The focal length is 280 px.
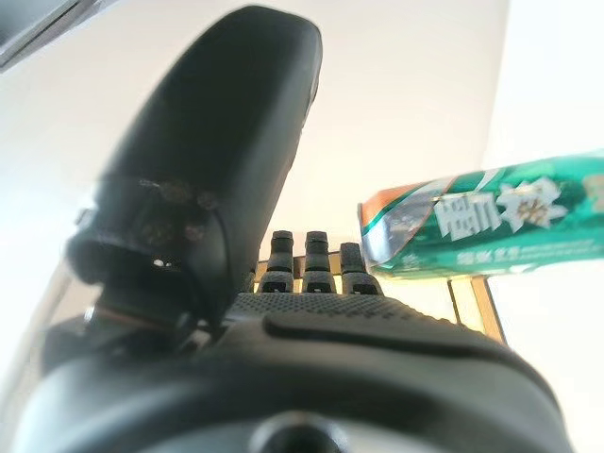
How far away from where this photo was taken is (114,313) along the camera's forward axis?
53 mm

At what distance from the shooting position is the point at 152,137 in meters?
0.057

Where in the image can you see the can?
[491,226]

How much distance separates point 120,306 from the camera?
0.175 feet

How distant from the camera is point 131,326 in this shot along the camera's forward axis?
0.053 metres

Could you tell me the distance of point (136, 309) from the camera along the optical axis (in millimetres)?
53
